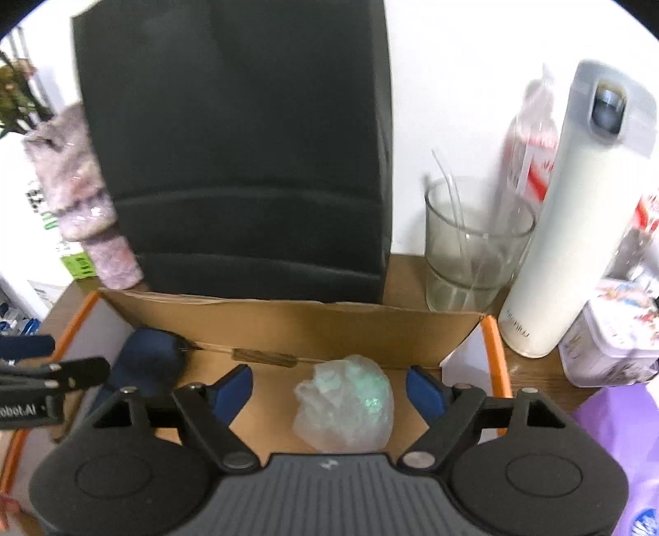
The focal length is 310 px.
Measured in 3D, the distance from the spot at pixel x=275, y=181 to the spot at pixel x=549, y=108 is 22.2 centimeters.
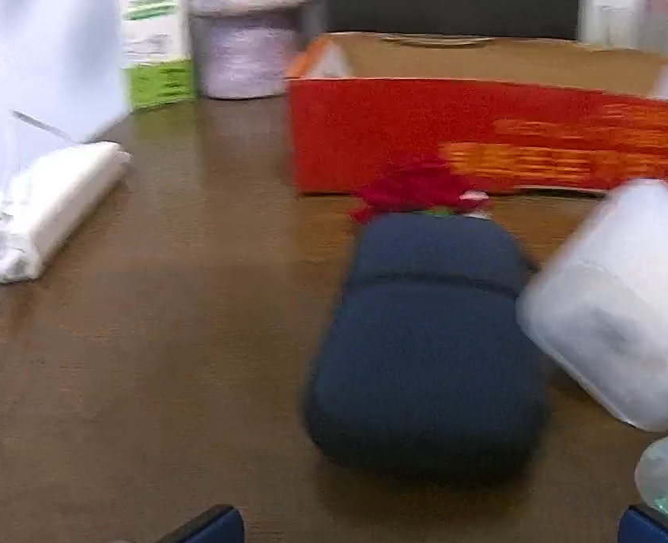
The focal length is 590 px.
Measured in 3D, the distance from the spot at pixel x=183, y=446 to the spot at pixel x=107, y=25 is 65.9 centimeters.
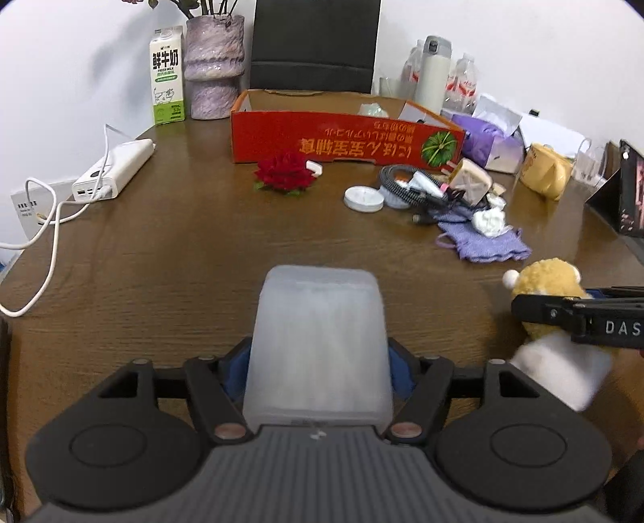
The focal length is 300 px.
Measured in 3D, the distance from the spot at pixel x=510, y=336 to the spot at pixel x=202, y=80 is 64.8 centimeters.
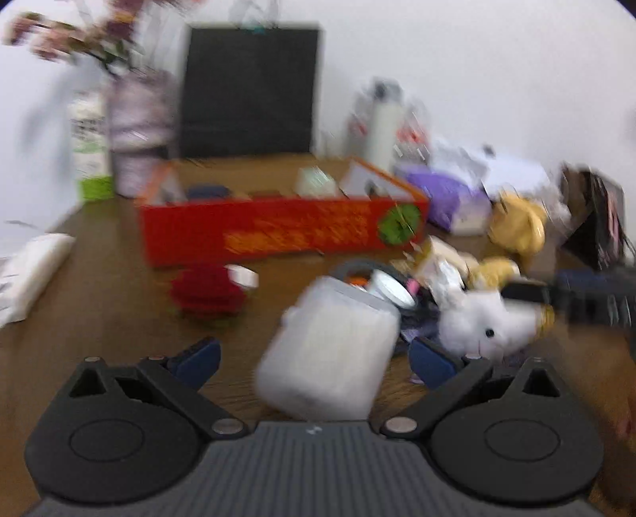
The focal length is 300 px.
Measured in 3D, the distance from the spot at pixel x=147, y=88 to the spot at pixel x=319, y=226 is 40.1 centimeters.
